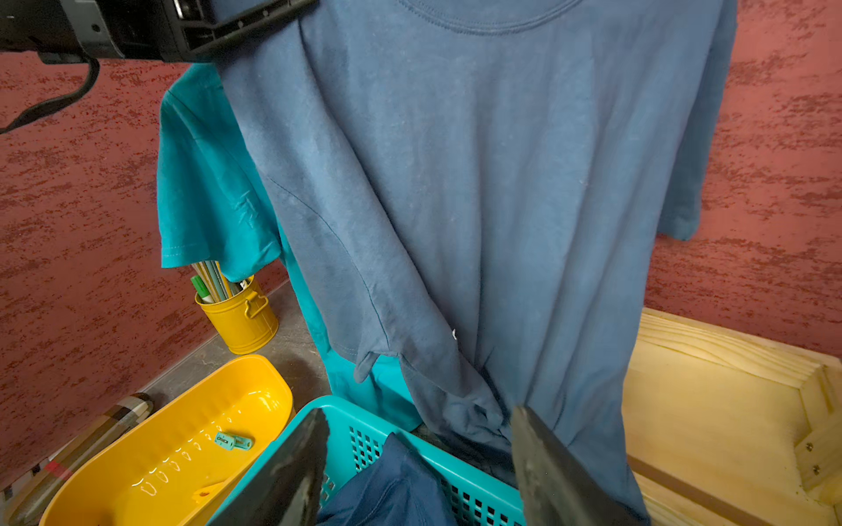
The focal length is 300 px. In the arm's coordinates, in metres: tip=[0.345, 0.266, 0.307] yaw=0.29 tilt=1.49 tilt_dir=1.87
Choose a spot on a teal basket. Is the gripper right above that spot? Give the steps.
Teal basket: pixel (487, 502)
Spot straight below the gripper: below the image
Error right in the image ≈ 0.022 m
Error up in the image ≈ 0.053 m
Image right, in the arm's axes = (cos(yaw), sin(yaw)) = (cos(0.29), sin(0.29)) = (0.958, 0.286)
Image up, in the arm's axes = (-sin(yaw), cos(yaw)) = (-0.286, 0.958)
Move = error right · image right + error up · image up = 0.022 · (0.958, 0.286) + 0.053 · (-0.286, 0.958) = (0.006, 0.057) m
New position = tip + move = (0.345, 0.266) + (0.006, 0.057) = (0.351, 0.323) m
Length of the move = √(0.006² + 0.057²) = 0.057 m
Lined up (within 0.02 m)? 0.057 ≥ 0.02, so no
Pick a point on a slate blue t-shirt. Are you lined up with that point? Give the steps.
Slate blue t-shirt: pixel (478, 145)
Spot straight below the gripper: below the image
Error right in the image ≈ 0.050 m
Error up in the image ≈ 0.165 m
Image right, in the arm's axes = (cos(yaw), sin(yaw)) = (cos(0.29), sin(0.29)) = (0.958, 0.286)
Image up, in the arm's axes = (-sin(yaw), cos(yaw)) = (-0.286, 0.958)
Move = error right · image right + error up · image up = 0.050 · (0.958, 0.286) + 0.165 · (-0.286, 0.958) = (0.001, 0.172) m
New position = tip + move = (0.345, 0.266) + (0.001, 0.172) = (0.346, 0.438) m
Length of the move = √(0.001² + 0.172²) = 0.172 m
Lined up (within 0.02 m)? 0.172 ≥ 0.02, so no
